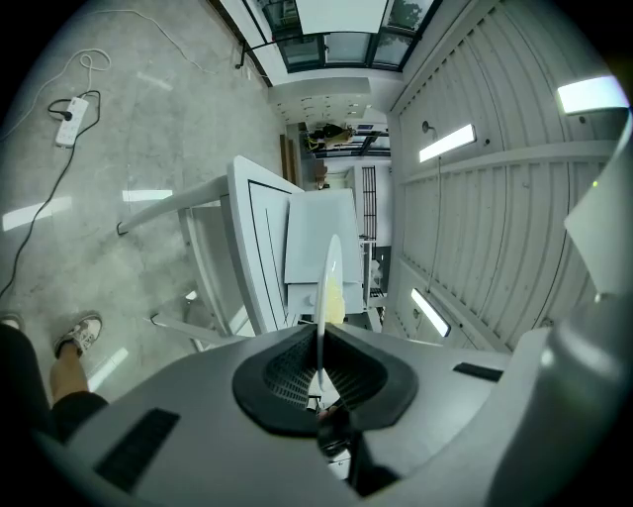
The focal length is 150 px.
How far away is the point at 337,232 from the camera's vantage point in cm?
48.8

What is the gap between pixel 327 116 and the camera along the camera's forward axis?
99.33 inches

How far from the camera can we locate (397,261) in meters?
3.818

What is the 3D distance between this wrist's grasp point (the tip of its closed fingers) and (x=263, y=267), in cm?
28.1

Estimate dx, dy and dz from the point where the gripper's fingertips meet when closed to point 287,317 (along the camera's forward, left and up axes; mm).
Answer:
(383, 117, -179)

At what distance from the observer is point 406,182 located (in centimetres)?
285.7

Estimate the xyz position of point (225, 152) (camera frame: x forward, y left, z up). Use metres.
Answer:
(1.125, 0.883, 0.940)

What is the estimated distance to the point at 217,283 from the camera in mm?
418

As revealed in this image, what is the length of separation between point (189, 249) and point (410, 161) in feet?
13.073

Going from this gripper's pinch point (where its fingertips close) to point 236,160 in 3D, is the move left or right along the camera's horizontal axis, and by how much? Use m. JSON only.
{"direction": "left", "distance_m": 0.162}

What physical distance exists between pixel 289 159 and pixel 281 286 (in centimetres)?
331.2

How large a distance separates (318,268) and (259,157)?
212.5 centimetres

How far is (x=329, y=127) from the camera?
325.5 cm

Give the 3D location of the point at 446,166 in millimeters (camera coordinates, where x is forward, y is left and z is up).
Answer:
(1556, -1807, 1193)

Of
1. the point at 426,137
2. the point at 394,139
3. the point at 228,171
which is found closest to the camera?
the point at 228,171

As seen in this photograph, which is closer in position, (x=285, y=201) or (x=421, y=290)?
(x=285, y=201)

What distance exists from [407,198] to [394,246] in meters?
1.272

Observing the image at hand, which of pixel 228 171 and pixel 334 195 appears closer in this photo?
pixel 228 171

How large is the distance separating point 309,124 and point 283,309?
4357mm

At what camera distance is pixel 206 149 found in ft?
2.926

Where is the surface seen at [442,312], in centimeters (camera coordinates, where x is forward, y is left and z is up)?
(208.1, -218.6, -107.9)

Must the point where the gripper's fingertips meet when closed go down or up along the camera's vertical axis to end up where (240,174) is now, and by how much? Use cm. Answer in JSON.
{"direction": "up", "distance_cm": 20.4}

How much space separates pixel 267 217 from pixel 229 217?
0.113 meters

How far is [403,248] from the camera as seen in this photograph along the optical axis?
12.114 ft

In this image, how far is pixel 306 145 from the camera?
388.6 centimetres

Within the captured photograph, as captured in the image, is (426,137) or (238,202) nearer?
(238,202)

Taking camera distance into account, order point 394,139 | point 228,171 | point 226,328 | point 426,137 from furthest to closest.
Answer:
point 394,139, point 426,137, point 226,328, point 228,171
